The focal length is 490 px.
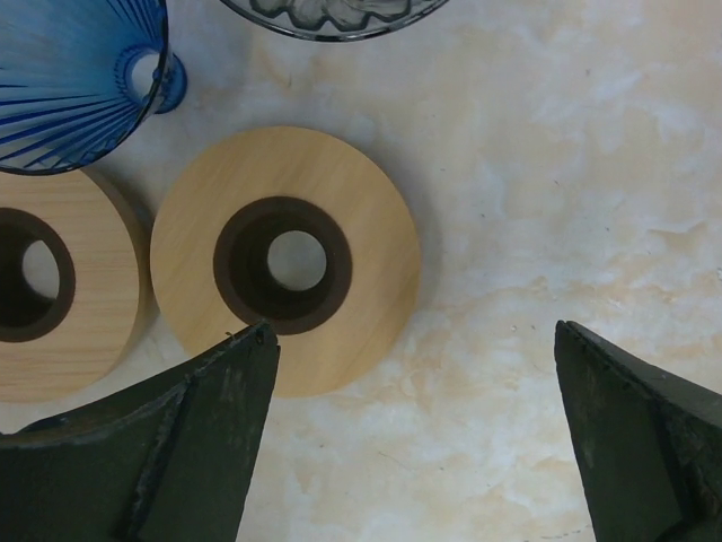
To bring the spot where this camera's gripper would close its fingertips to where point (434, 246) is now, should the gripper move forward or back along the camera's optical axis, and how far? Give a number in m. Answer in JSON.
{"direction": "forward", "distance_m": 0.085}

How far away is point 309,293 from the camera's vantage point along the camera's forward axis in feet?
0.778

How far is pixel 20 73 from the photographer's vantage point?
0.206 m

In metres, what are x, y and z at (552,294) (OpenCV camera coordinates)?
(0.093, 0.011, 0.228)

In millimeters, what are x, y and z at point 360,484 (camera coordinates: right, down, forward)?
(0, 111, 255)

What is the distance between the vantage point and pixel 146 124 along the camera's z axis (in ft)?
0.807

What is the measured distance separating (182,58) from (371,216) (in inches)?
4.78

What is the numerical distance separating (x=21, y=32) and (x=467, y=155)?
19.7cm

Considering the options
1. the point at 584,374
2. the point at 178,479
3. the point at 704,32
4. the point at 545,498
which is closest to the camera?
the point at 178,479

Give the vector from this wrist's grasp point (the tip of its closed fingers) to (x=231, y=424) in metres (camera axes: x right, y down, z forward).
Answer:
(-0.046, 0.016, -0.033)

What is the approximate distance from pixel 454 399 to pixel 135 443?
18.7 cm

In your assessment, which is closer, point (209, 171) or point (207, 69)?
point (209, 171)

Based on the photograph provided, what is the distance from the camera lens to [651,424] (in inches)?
3.28

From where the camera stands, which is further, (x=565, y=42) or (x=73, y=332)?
(x=73, y=332)

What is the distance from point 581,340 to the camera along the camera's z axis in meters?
0.121

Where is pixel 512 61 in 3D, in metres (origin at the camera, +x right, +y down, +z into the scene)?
(0.070, -0.097, 0.218)

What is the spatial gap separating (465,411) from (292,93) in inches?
6.95

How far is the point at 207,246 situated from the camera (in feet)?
0.730

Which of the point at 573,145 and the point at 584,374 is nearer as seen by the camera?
the point at 584,374

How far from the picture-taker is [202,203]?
0.220m

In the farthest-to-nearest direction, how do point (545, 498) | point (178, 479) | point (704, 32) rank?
point (545, 498)
point (704, 32)
point (178, 479)

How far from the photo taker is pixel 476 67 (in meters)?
0.220

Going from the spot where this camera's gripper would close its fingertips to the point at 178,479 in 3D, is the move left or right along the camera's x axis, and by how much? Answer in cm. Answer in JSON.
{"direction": "left", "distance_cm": 4.9}

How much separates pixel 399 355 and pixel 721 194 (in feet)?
0.564

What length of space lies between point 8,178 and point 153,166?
58 millimetres

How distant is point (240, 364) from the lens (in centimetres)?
12.2

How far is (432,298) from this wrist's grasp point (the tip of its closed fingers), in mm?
91
